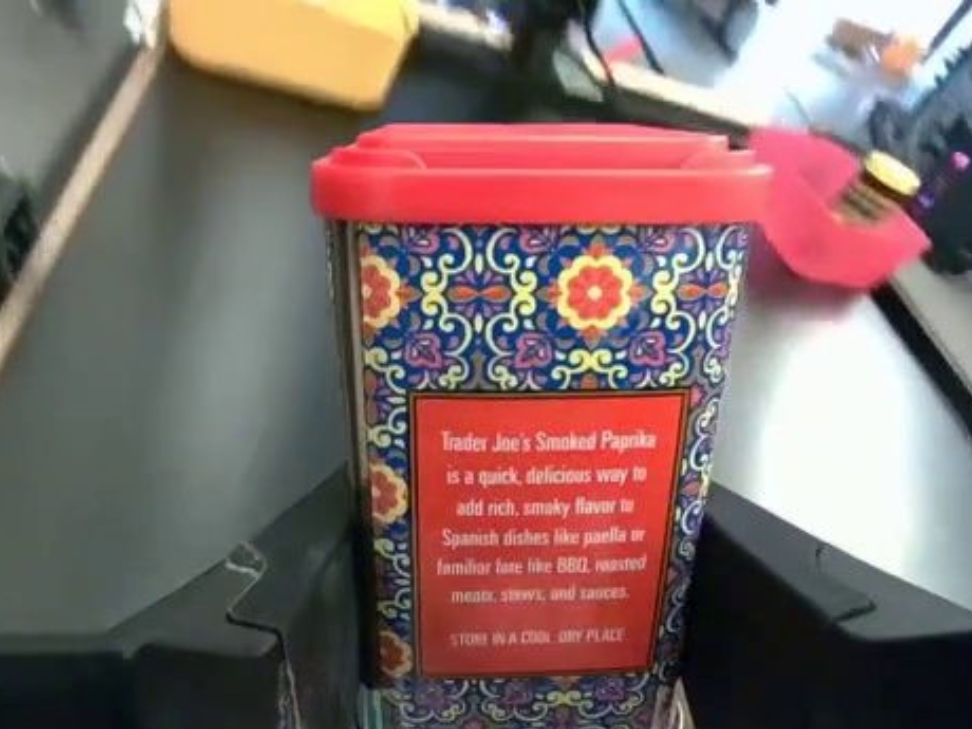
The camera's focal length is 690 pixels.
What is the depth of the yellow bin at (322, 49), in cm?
55.8
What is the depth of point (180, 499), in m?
0.319
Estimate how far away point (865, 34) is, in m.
4.818
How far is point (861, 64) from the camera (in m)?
4.885
